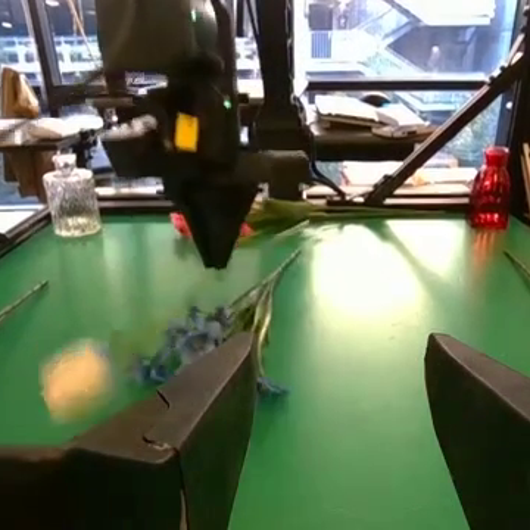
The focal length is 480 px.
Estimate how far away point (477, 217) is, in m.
0.71
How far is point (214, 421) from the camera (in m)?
0.08
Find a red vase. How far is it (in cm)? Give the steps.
Location: (489, 215)
Endpoints: (471, 188), (508, 188)
Size in pixels = 508 - 471 = 37 px
Actual size ~ 5.2 cm
Depth = focal length * actual size / size in pixels = 480 * 5.2 / 37 = 67.5 cm
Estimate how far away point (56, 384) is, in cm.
37.0
